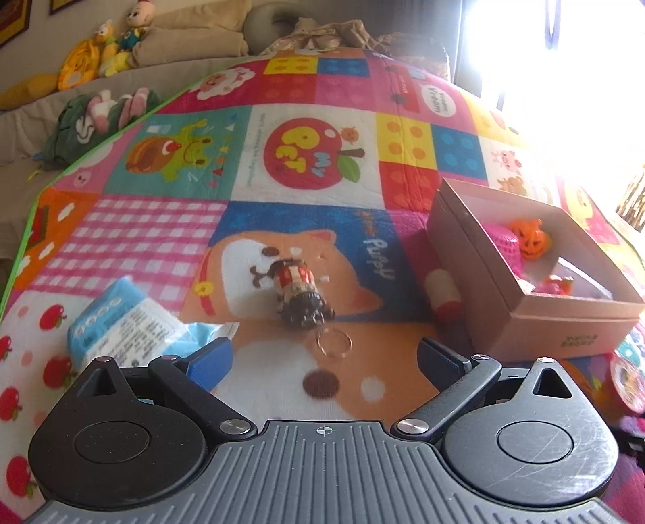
From where this photo was taken, how far away is the red-and-cream cylinder, in m? Return JSON.
=> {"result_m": 0.223}
Locate the box and estimate the distance from the camera (m). Return JSON.
=> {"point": [564, 327], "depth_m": 0.170}
Locate the blue-white packet with one point. Return JSON.
=> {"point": [125, 327]}
quick check: the spot at (333,140) or the spot at (235,25) closer to cam? Return JSON.
=> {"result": "spot at (333,140)"}
Camera-to-spot at (469,164) range, in m? Return JSON.
=> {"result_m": 0.449}
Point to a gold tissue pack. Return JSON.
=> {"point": null}
Check whether the distance from the camera to the doll keychain is below 0.1 meters. Return JSON.
=> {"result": false}
